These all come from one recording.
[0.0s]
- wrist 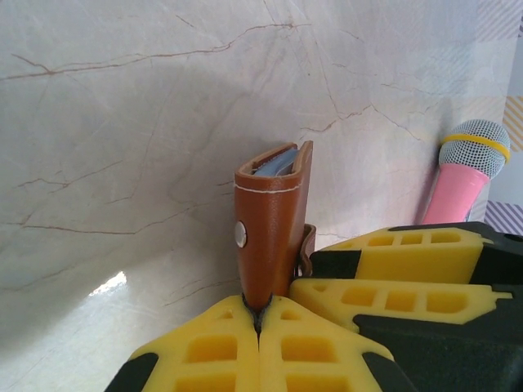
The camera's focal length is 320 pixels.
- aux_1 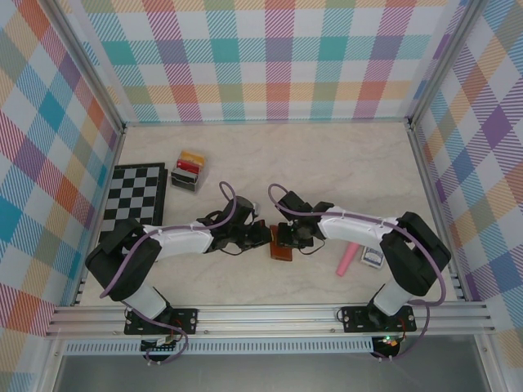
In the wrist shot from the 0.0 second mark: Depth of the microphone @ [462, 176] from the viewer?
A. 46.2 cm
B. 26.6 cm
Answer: B.
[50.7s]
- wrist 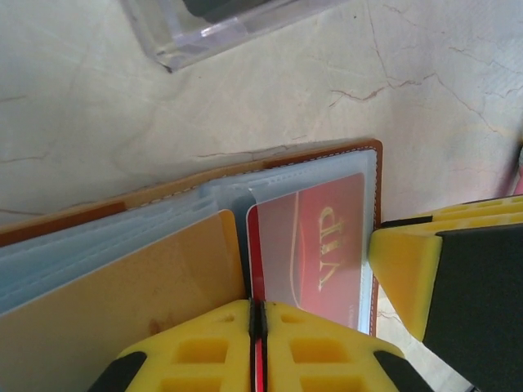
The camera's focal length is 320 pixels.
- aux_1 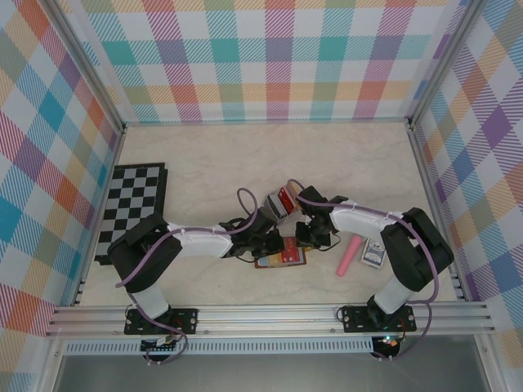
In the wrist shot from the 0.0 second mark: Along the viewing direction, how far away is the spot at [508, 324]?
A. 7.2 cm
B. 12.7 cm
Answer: A.
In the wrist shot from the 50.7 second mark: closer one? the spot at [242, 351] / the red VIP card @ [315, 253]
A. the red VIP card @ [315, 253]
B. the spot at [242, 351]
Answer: B.
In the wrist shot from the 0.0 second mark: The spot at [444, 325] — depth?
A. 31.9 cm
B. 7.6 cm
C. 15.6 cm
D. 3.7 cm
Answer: B.
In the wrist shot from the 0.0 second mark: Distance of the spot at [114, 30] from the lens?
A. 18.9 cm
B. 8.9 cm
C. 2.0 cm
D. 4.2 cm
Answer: B.
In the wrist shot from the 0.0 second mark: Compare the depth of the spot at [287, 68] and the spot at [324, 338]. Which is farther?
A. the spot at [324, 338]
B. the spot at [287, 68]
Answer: B.
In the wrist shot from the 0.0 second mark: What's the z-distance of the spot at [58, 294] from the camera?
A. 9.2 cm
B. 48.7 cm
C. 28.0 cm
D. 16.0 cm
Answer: A.
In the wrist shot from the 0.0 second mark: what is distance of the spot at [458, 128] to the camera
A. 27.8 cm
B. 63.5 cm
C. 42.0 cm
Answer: A.
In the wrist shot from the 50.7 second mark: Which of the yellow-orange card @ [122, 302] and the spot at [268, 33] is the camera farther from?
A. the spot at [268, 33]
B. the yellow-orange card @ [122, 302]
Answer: A.
